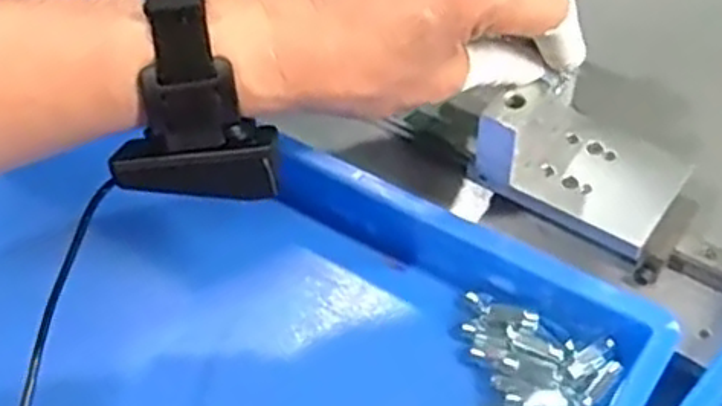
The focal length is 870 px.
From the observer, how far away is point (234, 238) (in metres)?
0.479

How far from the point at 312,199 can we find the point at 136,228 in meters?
0.099

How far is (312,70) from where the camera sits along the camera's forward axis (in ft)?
1.113

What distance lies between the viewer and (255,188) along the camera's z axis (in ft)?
1.254

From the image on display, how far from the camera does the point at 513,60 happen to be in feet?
1.273

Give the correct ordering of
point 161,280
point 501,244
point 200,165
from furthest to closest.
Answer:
point 161,280, point 501,244, point 200,165

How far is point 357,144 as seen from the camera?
1.600 feet

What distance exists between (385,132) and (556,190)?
109 mm

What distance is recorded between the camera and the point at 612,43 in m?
0.628

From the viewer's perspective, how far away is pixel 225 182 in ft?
1.247

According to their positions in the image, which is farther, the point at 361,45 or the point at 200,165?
the point at 200,165

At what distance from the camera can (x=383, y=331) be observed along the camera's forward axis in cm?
44.2

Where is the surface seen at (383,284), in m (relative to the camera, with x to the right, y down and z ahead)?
(0.012, 0.043, 0.460)

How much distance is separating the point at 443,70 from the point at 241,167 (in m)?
0.095

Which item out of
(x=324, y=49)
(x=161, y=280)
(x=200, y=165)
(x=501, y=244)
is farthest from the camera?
(x=161, y=280)

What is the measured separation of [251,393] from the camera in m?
0.421

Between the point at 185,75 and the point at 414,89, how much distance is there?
0.298 feet

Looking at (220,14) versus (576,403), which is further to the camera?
(576,403)

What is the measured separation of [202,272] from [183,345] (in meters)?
0.045

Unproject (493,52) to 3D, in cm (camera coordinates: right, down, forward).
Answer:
(5.8, -6.5, 38.3)

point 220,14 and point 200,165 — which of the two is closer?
point 220,14

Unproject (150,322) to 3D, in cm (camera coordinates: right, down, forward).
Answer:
(-10.8, 6.1, 44.5)

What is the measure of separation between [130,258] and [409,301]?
0.152 m
